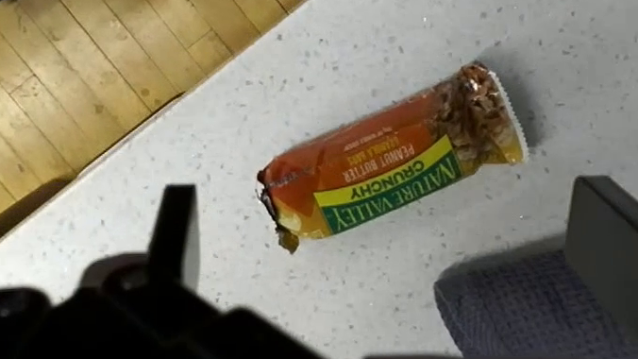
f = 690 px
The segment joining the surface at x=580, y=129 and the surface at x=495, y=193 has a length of 50 mm.
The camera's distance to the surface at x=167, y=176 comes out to 335 mm.
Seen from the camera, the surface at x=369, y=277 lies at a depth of 353 mm.
